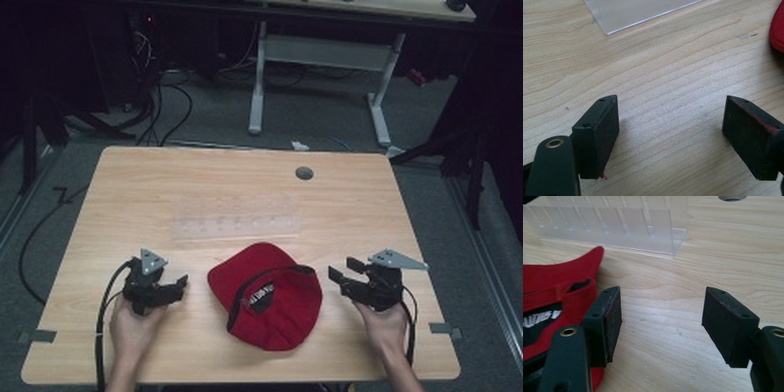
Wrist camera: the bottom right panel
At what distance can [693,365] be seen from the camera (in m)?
0.155

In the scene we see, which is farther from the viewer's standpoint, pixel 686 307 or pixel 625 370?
pixel 686 307

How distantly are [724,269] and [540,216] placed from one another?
0.314 meters

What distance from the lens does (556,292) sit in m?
0.208

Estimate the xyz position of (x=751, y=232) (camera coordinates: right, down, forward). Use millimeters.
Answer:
(140, -88, 255)

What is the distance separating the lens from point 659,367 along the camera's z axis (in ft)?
0.519

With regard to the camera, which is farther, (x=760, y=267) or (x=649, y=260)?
(x=649, y=260)

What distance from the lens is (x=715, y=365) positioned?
15.2 centimetres

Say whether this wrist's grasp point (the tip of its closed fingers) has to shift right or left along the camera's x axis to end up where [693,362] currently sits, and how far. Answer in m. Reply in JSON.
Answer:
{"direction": "right", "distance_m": 0.029}

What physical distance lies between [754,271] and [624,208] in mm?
176

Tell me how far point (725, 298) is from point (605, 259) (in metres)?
0.221

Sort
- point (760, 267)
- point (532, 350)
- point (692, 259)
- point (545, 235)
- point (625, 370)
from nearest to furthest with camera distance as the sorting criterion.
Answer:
point (625, 370) < point (532, 350) < point (760, 267) < point (692, 259) < point (545, 235)

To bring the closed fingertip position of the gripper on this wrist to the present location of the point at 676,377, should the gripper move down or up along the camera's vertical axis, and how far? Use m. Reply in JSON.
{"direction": "down", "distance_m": 0.065}

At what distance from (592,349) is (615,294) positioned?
34mm

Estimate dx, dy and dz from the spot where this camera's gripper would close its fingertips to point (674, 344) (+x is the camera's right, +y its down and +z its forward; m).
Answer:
(0.015, 0.041, 0.057)

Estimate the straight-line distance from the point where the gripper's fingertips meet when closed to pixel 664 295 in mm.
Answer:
97

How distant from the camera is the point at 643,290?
8.65 inches

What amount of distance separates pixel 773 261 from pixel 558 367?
245mm

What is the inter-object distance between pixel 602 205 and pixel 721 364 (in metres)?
0.304

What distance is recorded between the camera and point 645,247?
26.1 centimetres

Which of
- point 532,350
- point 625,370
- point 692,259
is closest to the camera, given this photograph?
point 625,370

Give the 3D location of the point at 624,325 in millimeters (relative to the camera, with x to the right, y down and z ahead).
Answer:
(-32, 34, 192)

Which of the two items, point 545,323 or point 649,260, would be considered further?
point 649,260

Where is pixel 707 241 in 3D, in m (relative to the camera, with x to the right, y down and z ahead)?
(0.079, -0.076, 0.259)

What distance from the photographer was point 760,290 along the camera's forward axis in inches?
7.59

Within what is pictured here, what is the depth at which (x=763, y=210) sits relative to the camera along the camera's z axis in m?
0.285

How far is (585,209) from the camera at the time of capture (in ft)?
0.820
